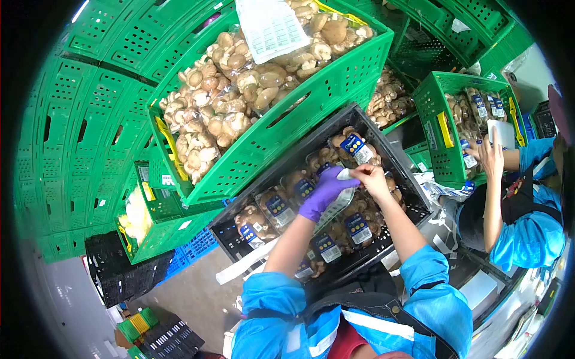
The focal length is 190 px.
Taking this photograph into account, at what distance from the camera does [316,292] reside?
0.51m

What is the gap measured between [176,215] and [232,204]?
1.634 feet

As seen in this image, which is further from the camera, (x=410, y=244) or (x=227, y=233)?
(x=227, y=233)

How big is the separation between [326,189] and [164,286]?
239.4 cm

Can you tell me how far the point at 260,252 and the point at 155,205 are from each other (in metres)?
0.58

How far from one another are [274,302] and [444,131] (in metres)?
0.64

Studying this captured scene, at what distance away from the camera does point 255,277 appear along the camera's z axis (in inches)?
12.17

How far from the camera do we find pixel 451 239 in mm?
843

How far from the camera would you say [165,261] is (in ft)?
4.36

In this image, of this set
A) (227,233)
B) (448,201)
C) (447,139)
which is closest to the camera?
(447,139)

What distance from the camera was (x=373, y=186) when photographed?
1.311ft

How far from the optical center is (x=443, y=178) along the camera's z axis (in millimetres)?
488

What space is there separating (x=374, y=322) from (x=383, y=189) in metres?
0.29

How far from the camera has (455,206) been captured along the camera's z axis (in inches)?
26.87

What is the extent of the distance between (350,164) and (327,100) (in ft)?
0.71

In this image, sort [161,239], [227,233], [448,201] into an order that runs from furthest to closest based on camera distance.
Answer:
[161,239], [448,201], [227,233]

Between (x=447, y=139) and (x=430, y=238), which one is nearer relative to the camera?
(x=447, y=139)

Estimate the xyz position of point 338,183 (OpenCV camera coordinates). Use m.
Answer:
(0.099, -0.017, 0.417)

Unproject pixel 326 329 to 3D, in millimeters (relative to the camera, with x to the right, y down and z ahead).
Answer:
(41, 185, 194)

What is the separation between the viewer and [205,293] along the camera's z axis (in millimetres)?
1547

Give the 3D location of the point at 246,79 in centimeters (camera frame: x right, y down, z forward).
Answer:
(-10.5, -23.9, 33.3)

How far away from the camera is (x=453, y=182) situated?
0.43 meters

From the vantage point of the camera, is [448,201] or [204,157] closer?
[204,157]
